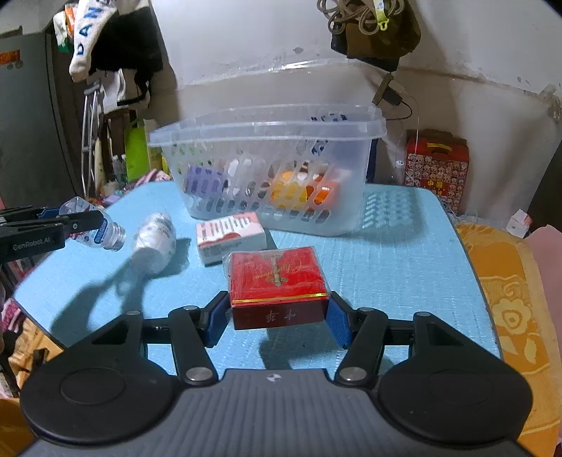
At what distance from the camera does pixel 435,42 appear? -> 0.626 m
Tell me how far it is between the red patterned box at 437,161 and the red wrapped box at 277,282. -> 0.971 m
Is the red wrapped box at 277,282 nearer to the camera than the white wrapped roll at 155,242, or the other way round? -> the red wrapped box
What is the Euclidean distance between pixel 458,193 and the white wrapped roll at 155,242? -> 1.066 m
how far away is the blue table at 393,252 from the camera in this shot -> 0.257 m
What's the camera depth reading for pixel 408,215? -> 0.316 m
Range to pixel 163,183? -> 0.508 m
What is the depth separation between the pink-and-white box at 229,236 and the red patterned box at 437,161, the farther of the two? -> 0.571 m
